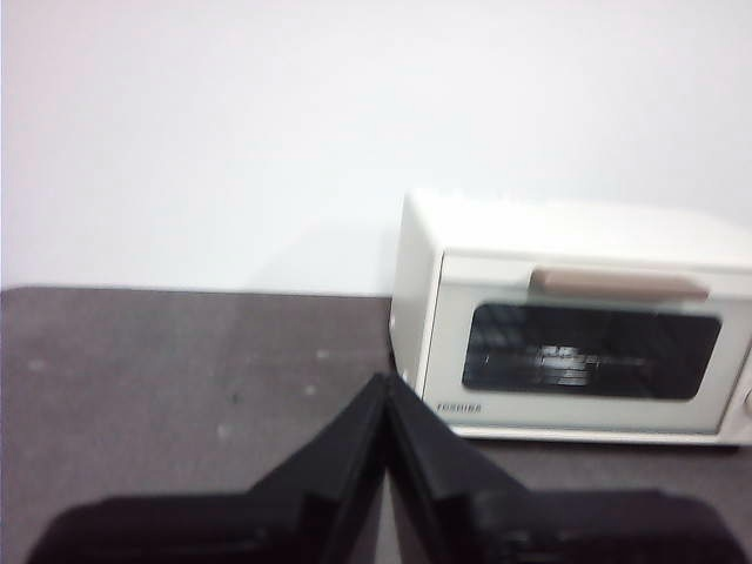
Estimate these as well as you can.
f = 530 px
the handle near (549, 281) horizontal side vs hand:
right
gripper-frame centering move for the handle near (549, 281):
13 centimeters to the right, 7 centimeters down
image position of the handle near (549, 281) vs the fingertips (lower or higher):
higher
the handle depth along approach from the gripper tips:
28 centimeters
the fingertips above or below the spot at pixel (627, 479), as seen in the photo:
above
